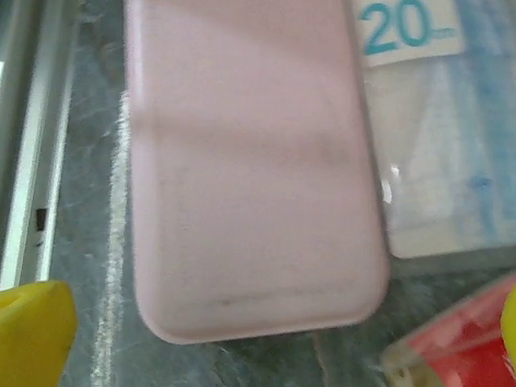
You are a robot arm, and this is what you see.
**Question:** If a hand at the photo's centre retreats from the pale blue packet at (450, 82), does it go right or left?
**Answer:** Left

**Question:** To centre the red packet at (482, 372) in a zoomed-in view, which direction should the image itself be dragged, right or left?
**Answer:** Left

